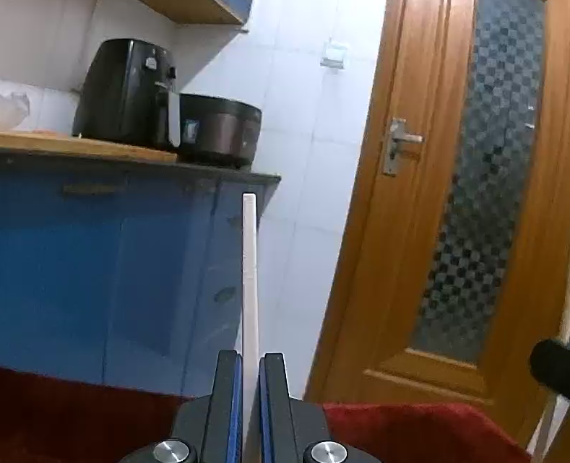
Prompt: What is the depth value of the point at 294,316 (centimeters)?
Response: 153.5 cm

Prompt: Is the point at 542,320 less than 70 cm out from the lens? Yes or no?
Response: no

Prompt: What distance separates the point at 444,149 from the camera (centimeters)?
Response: 133.7 cm

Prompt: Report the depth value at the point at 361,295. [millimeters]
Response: 1444 mm

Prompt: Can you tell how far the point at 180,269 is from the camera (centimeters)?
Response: 106.9 cm

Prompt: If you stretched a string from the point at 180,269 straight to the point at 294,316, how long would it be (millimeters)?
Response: 583 mm

